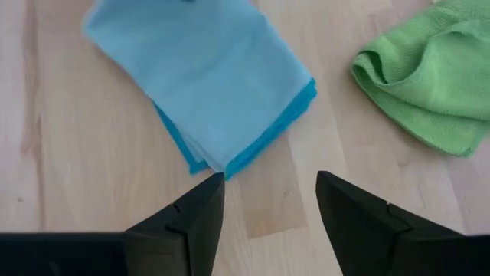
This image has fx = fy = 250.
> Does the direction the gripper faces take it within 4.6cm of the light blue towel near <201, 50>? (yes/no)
no
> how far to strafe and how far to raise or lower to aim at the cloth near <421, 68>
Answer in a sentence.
Aligning the claw with the cloth near <421, 68> in the tool frame takes 13.0cm right and 3.9cm up.
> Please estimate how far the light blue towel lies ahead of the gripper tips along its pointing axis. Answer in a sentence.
Projected onto the approach axis, the distance from the fingertips to the light blue towel comes to 11.0cm.
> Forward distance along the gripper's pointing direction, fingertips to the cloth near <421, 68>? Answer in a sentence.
Projected onto the approach axis, the distance from the fingertips to the cloth near <421, 68> comes to 10.9cm.
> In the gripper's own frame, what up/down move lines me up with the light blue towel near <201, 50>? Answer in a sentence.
The TCP, moving up or down in the end effector's frame to center on the light blue towel near <201, 50>, needs to go 5.2cm up.
